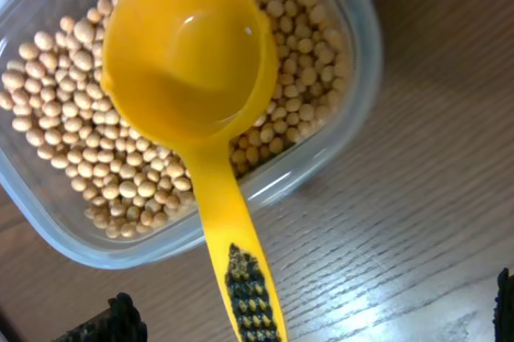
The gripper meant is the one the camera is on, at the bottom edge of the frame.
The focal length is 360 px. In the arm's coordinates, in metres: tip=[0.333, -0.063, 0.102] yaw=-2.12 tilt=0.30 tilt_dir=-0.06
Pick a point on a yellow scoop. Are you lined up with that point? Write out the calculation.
Yellow scoop: at (192, 65)
Going straight down, the gripper lands at: (336, 224)
Gap right in the picture: about -0.057 m
Gap up in the picture: about 0.079 m
Picture right, in the arm's axes = (cos(yaw), sin(yaw)) = (cos(-2.12), sin(-2.12)) = (-0.522, -0.853)
Picture up, in the arm's axes = (-sin(yaw), cos(yaw)) = (0.853, -0.522)
Move = gap right * picture right + gap up * picture up = -0.057 * (-0.522, -0.853) + 0.079 * (0.853, -0.522) = (0.097, 0.007) m
Target = tip + move = (0.333, -0.063) + (0.097, 0.007) = (0.430, -0.056) m
Length of the move = sqrt(0.097^2 + 0.007^2) = 0.097 m
Lined up (within 0.02 m)? 0.097 >= 0.02, so no
